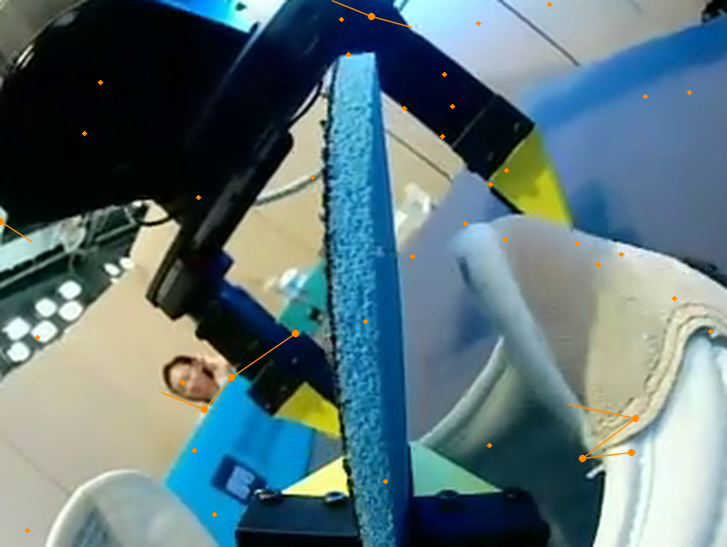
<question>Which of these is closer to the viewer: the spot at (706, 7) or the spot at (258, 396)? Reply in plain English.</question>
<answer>Pretty sure it's the spot at (258, 396).</answer>
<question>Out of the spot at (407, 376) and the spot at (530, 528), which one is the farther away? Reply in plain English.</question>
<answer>I think the spot at (407, 376).</answer>
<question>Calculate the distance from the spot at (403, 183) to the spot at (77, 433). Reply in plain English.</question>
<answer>Close to 80.4 inches.</answer>
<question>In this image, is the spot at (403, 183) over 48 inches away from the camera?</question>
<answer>Yes</answer>
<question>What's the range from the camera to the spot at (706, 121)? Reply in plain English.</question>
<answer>I'd estimate 8.8 inches.</answer>
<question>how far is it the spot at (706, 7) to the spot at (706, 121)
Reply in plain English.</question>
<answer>Looks like 85.8 inches.</answer>
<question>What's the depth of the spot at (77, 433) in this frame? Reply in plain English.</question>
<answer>The depth is 74.2 inches.</answer>
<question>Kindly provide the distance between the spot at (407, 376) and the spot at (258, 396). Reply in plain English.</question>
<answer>Somewhere around 12.2 inches.</answer>
